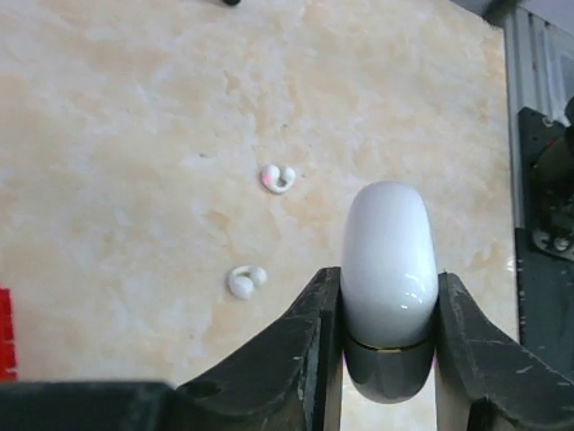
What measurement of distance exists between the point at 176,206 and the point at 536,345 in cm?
32.7

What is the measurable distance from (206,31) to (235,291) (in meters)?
0.26

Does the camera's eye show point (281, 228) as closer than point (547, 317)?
Yes

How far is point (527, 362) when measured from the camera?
86mm

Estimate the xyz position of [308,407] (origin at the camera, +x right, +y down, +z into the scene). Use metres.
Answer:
(0.004, 0.029, 0.084)

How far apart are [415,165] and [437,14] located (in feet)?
0.83

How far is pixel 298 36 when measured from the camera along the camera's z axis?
1.854 feet

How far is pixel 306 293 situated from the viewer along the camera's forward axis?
5.23 inches

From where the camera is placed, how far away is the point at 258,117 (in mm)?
497

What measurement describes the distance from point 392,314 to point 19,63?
418 millimetres

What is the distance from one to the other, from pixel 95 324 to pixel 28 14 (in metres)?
0.26

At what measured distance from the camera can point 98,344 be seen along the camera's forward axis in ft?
1.20

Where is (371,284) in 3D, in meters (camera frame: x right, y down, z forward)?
(0.018, 0.015, 0.117)

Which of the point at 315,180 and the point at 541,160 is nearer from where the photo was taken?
the point at 315,180

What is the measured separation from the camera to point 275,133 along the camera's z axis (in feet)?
1.62

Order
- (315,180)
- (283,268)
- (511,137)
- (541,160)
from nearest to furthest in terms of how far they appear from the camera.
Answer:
1. (283,268)
2. (315,180)
3. (541,160)
4. (511,137)

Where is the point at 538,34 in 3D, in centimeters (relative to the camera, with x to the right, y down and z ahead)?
(35.3, -25.7, 73.2)

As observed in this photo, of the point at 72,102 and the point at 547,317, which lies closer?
the point at 72,102

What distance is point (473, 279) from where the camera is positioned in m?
0.48

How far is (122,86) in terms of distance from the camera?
0.47 meters

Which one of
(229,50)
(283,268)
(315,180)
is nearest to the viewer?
(283,268)

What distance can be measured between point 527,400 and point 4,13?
1.632 ft

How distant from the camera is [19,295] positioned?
367mm
